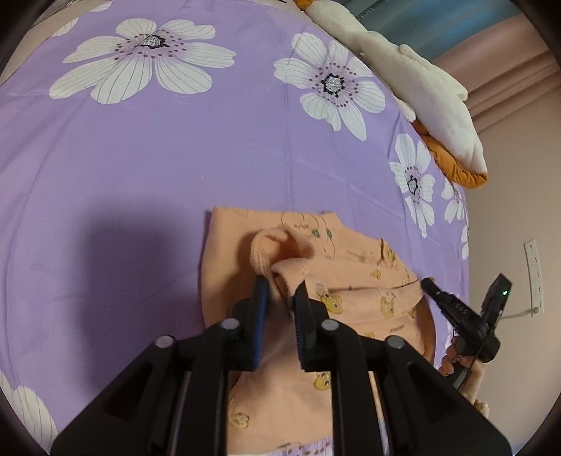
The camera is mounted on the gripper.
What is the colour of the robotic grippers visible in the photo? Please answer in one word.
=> Black
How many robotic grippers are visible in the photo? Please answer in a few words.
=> Two grippers
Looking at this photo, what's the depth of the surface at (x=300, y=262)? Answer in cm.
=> ~13.1 centimeters
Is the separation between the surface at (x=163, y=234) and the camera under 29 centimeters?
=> yes
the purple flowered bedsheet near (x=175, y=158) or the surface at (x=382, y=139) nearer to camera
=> the purple flowered bedsheet near (x=175, y=158)
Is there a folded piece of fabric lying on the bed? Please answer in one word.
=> Yes
